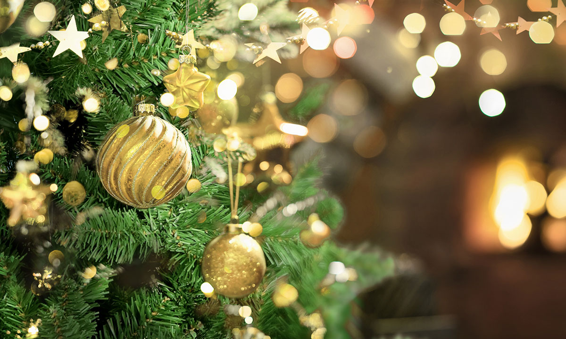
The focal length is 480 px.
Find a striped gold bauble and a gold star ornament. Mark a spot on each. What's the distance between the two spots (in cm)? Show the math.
Striped gold bauble: at (144, 160), depth: about 38.6 cm
Gold star ornament: at (187, 84), depth: about 41.1 cm
Gap across the image: about 7.1 cm
Depth gap = 41.1 - 38.6 = 2.5 cm
Total distance = sqrt(gap across the image^2 + depth gap^2) = sqrt(7.1^2 + 2.5^2) = 7.5 cm
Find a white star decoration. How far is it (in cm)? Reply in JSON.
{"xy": [70, 38], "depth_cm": 41.2}
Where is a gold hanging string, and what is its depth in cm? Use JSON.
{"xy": [231, 187], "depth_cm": 48.8}
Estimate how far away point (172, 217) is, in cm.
45.4
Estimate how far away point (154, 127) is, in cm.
39.1
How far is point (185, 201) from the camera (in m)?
0.460
